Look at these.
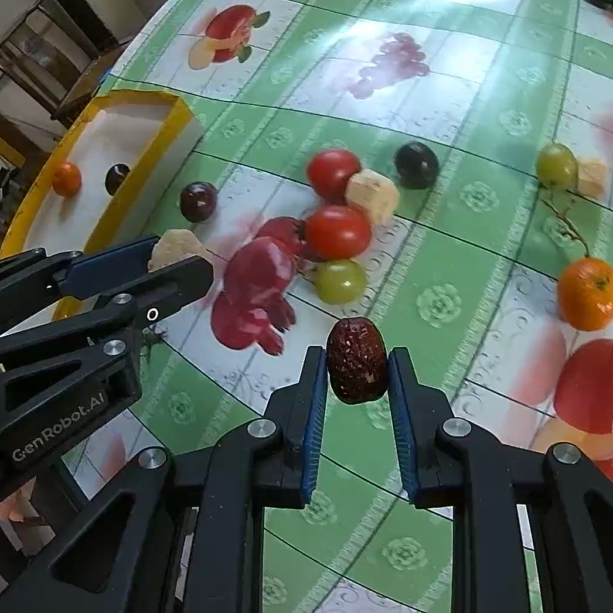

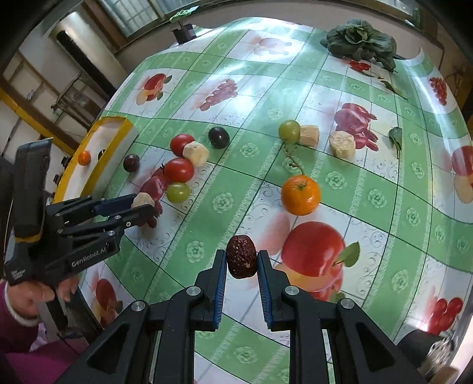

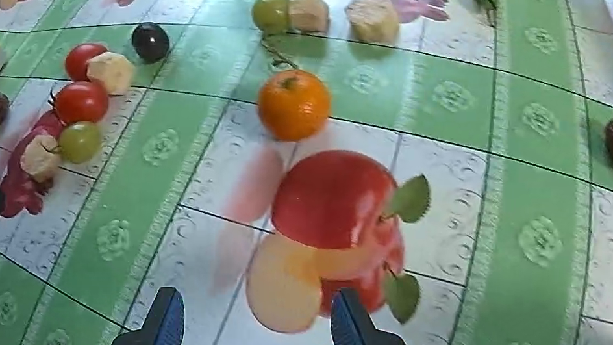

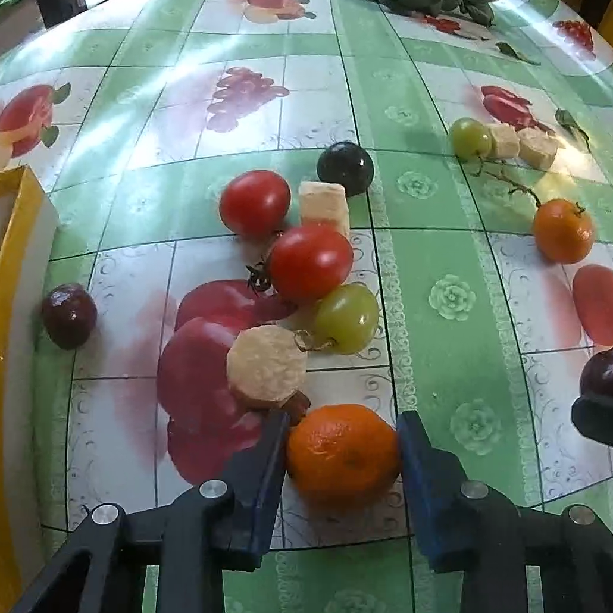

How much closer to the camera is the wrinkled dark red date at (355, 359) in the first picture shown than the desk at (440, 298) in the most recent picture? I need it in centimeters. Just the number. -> 5.0
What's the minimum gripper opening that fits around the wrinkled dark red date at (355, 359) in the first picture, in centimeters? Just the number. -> 1.9
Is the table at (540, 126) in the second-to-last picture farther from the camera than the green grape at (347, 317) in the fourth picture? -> Yes
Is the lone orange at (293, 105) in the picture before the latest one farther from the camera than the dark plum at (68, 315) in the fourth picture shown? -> Yes
